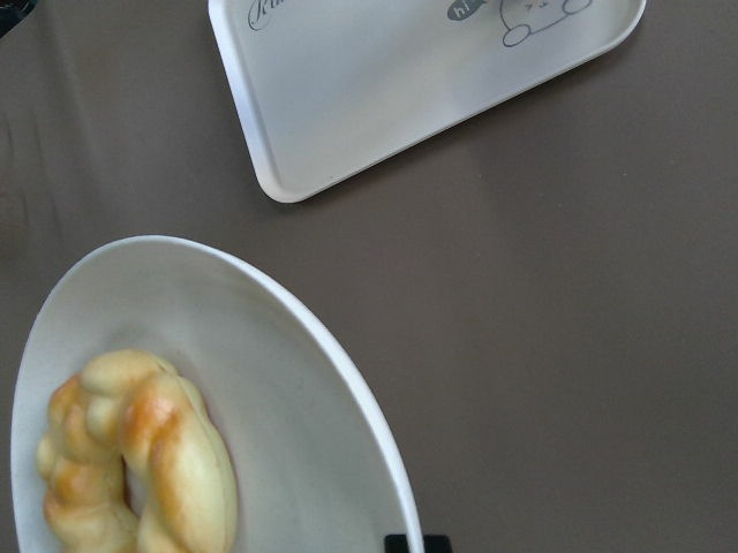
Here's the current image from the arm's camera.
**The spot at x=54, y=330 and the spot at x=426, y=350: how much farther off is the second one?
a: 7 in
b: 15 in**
a

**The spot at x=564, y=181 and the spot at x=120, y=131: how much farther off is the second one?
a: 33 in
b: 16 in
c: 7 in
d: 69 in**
c

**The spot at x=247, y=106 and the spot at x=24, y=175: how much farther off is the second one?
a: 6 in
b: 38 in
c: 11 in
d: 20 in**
a

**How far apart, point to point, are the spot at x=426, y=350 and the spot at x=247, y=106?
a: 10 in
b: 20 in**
a

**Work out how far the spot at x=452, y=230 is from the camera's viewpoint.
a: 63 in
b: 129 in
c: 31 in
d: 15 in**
d

